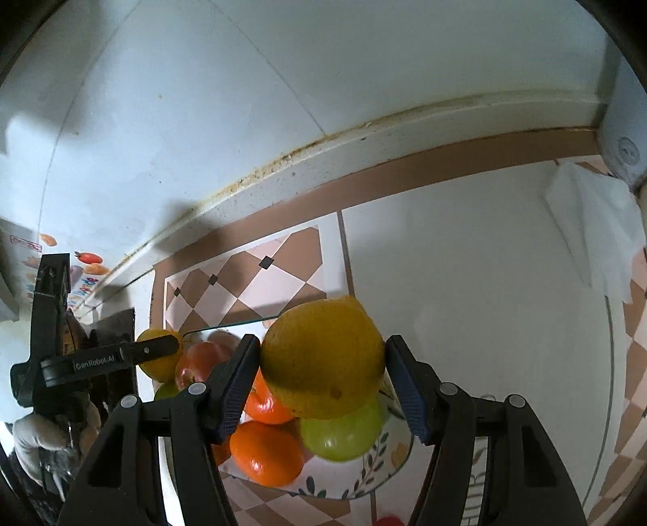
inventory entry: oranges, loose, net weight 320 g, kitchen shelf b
Q: From this vantage point, how far off is point (x=436, y=285)? A rough figure will do.
A: ~171 millimeters
Q: Does the reddish apple at (x=196, y=364) or point (x=239, y=108) sit farther from the camera?
A: the reddish apple at (x=196, y=364)
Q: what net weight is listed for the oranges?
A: 320 g
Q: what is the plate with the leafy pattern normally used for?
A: it's normally used for holding or serving food.
Q: depth of point (x=404, y=305)
A rough figure will do.
A: ~178 millimeters
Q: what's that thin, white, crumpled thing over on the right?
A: looks like a tissue
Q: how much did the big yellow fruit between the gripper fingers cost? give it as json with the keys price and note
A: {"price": null, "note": "can't tell the price from the photo"}
Q: For this image, determine the depth of the green fruit at (x=341, y=433). A rough figure will do.
A: ~122 millimeters
